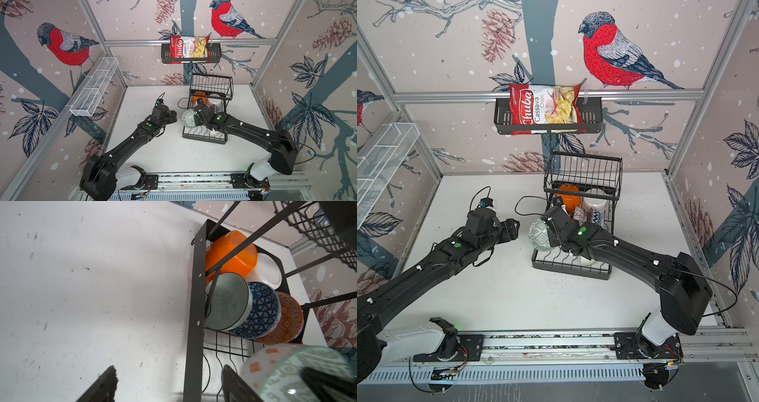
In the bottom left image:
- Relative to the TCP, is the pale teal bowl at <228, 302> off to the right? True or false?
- true
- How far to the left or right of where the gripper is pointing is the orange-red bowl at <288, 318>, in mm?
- For the fingers to line up with the orange-red bowl at <288, 318>, the hand should shift 259 mm right.
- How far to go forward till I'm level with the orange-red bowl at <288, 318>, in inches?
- The forward distance from the fingertips along the gripper's pointing direction to the orange-red bowl at <288, 318> is 6.7 in.
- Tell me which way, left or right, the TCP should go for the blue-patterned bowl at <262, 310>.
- Relative to the end effector, the blue-patterned bowl at <262, 310> falls on the right.
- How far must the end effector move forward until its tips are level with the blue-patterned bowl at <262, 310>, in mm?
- The axial distance from the jaws to the blue-patterned bowl at <262, 310> is 155 mm.
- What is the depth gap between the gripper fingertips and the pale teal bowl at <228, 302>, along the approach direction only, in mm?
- The gripper's remaining advance to be level with the pale teal bowl at <228, 302> is 166 mm.
